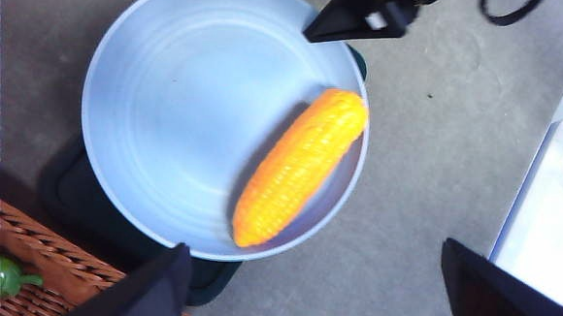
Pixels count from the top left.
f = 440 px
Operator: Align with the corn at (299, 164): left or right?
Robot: left
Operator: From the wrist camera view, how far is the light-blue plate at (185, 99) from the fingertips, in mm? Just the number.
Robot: 277
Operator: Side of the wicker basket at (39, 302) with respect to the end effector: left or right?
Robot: left
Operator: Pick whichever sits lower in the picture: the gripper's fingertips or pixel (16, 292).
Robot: pixel (16, 292)
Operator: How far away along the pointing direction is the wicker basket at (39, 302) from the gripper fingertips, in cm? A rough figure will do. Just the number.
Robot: 15
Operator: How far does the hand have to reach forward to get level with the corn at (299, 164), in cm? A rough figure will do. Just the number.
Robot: 21
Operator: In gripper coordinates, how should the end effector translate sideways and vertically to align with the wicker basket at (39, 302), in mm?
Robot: 202 left; 146 down
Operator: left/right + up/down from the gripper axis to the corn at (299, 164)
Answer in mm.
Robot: 15 left; 61 down
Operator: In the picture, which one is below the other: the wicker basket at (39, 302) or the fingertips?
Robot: the wicker basket at (39, 302)
